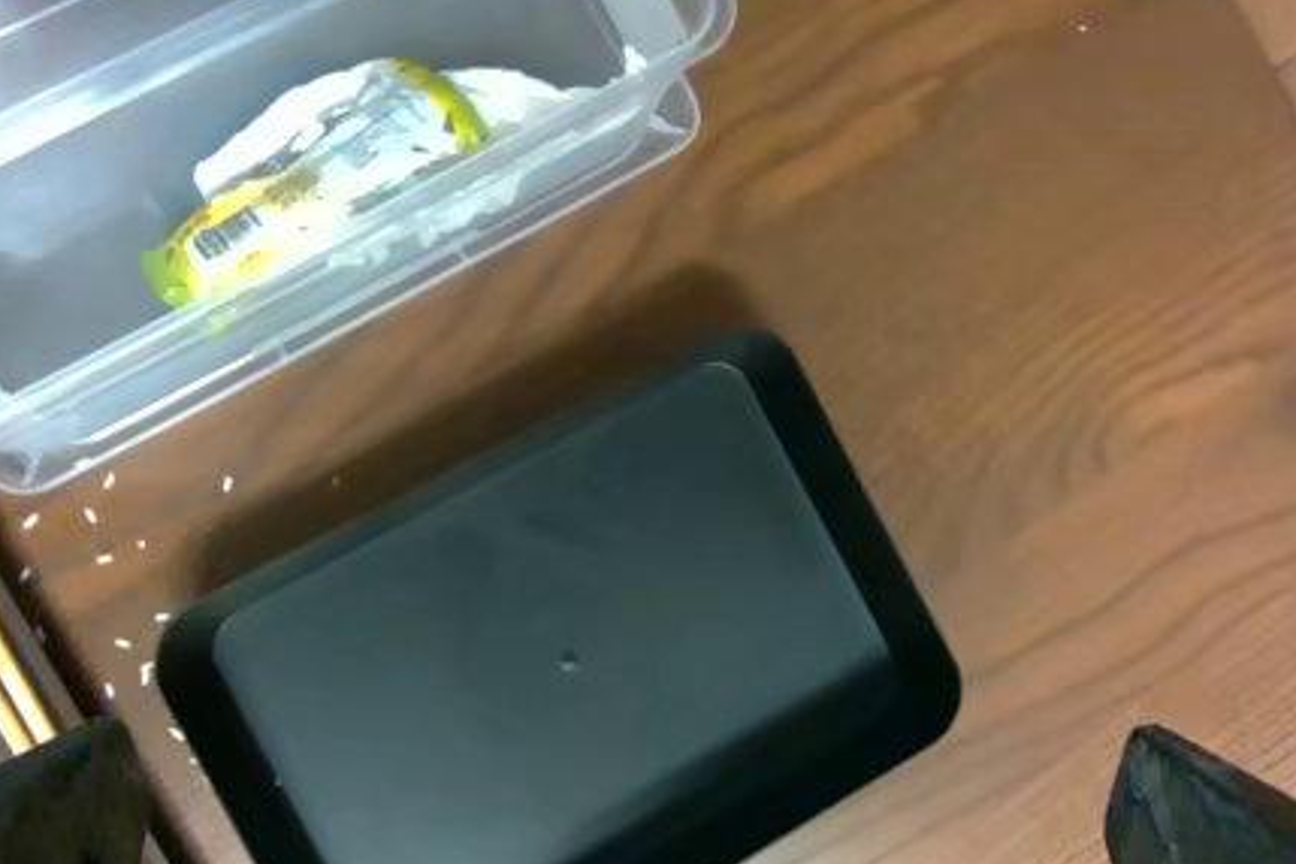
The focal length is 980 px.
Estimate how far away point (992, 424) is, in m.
0.44
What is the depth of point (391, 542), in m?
0.40
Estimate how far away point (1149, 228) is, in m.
0.46
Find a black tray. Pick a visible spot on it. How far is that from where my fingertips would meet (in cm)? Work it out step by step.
Where the fingertips would meet: at (611, 811), depth ≈ 9.5 cm
Black tray: at (551, 684), depth ≈ 40.5 cm
Forward = object depth - fingertip depth = 40.5 - 9.5 = 31.0 cm
Right of the fingertips ≈ -2.5 cm
Down from the fingertips ≈ 6.1 cm
Total distance = √(forward² + right² + down²) = √(31.0² + (-2.5)² + 6.1²) = 31.7 cm
